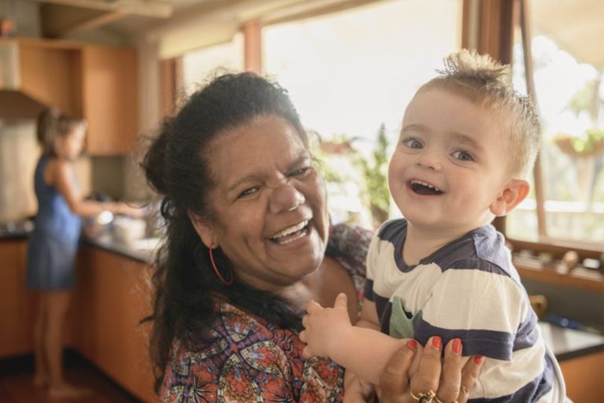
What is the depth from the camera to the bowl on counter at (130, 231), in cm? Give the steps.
Edge pixels: (111, 228), (146, 228)
Actual size parallel to the image plane ≈ 21.9 cm
Apparent size = 146 - 111 = 35 px
Focal length ≈ 610 px
Depth = focal length × actual size / apparent size = 610 × 21.9 / 35 = 381.7 cm
